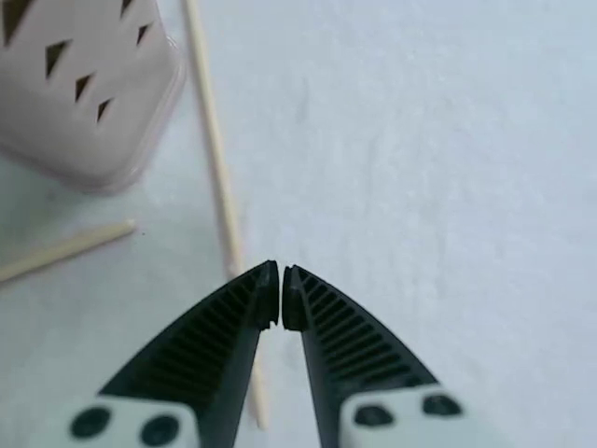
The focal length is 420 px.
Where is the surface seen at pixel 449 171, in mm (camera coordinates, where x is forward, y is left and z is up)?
(193, -65, 24)

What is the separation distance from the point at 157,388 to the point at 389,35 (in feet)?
0.595

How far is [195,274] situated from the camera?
0.173 m

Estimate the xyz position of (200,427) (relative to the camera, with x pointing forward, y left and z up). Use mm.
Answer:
(74, 19, -36)

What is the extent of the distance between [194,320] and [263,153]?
3.84 inches

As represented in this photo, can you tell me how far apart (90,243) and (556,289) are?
202mm

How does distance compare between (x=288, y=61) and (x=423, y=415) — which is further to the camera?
(x=288, y=61)

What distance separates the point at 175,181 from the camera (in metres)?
0.178

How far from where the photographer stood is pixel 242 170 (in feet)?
0.597

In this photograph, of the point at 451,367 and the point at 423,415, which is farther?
the point at 451,367

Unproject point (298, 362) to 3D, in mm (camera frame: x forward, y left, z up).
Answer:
(173, 4, -57)

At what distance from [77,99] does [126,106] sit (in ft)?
0.105

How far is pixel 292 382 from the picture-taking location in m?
0.171

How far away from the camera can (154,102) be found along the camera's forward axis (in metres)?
0.170

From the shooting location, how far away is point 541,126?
0.663 ft

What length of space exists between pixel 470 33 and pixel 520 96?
0.039m

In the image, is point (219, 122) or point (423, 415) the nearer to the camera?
point (423, 415)

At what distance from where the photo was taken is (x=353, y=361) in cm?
9.1

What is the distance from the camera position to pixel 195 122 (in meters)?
0.183

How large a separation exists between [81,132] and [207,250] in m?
0.067

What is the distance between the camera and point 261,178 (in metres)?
0.182
